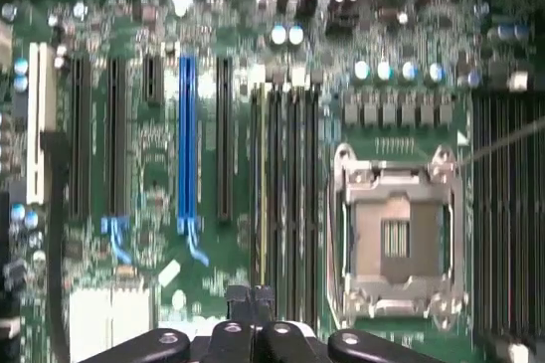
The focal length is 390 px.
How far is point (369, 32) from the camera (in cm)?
22.3
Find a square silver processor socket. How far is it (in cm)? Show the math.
Pixel: (396, 218)
Edge pixels: (397, 162), (397, 316)
Apparent size = 316 - 162 = 154 px
Actual size ≈ 8.5 cm
Depth = focal length × actual size / apparent size = 390 × 8.5 / 154 = 21.5 cm
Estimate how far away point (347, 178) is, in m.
0.22
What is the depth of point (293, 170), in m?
0.22
